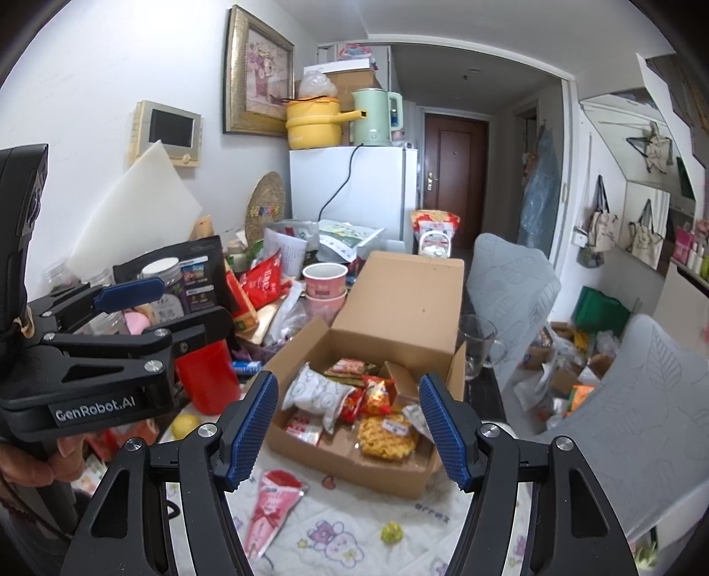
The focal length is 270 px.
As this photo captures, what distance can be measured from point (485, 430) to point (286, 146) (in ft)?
4.24

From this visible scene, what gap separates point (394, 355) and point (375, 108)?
897mm

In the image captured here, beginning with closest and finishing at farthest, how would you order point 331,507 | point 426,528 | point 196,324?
point 196,324
point 426,528
point 331,507

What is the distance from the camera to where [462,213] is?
347.2 centimetres

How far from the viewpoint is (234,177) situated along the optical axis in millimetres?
784

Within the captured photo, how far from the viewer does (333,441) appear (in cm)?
37.9

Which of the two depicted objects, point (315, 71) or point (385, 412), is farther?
point (315, 71)

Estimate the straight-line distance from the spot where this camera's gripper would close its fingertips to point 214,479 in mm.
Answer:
82

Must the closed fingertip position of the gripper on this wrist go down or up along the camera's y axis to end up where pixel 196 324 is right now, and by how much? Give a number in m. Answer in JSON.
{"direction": "up", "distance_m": 0.026}

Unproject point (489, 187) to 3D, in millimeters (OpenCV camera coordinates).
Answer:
(1889, -1554, 3093)

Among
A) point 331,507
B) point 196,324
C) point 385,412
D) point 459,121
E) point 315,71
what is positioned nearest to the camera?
point 196,324

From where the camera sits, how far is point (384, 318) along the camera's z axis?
0.51 metres

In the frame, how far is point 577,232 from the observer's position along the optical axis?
4.311ft

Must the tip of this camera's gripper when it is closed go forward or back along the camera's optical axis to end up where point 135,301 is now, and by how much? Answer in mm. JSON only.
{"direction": "forward", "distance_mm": 25}

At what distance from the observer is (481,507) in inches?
1.84

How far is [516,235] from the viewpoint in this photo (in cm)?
248.7

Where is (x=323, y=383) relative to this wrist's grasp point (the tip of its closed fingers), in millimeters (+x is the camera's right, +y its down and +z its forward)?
(-40, 84, 267)

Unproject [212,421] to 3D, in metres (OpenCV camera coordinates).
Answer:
(-0.235, 0.204, 0.398)

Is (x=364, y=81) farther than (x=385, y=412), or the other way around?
(x=364, y=81)

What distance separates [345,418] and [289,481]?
130mm

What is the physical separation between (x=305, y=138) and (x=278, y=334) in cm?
77.9

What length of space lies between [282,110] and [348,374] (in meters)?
1.04

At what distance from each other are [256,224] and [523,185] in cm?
214.5

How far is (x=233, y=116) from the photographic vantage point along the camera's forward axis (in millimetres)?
631

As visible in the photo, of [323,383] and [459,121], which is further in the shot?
[459,121]

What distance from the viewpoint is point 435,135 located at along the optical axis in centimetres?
308.4

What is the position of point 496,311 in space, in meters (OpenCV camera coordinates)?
(0.408, 0.024, 0.676)
